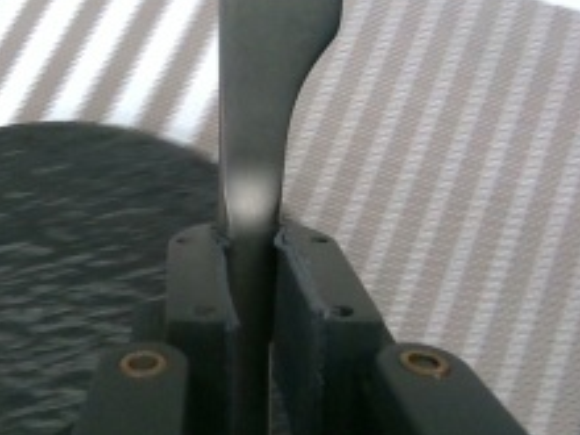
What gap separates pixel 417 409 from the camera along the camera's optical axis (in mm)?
64

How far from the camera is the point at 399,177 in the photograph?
213mm

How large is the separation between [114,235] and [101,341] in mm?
34

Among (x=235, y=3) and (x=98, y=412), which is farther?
(x=235, y=3)

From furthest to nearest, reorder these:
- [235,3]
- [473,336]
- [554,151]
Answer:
1. [554,151]
2. [473,336]
3. [235,3]

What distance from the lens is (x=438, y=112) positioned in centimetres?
22.2

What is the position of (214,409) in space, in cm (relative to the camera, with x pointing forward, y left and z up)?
(7.5, 1.0, -2.6)

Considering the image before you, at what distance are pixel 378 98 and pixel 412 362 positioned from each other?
161 mm

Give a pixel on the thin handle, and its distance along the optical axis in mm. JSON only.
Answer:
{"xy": [267, 43], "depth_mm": 99}

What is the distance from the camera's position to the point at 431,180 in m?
0.214

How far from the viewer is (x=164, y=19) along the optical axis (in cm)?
22.5

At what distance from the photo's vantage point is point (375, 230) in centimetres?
20.6

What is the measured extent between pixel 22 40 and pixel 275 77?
16.4cm

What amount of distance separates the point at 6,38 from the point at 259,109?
6.63 inches

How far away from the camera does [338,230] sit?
0.205 meters

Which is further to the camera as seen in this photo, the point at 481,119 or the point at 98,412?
the point at 481,119

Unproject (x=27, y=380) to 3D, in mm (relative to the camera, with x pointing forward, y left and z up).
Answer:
(169, 83, -52)

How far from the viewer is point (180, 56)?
22.1cm
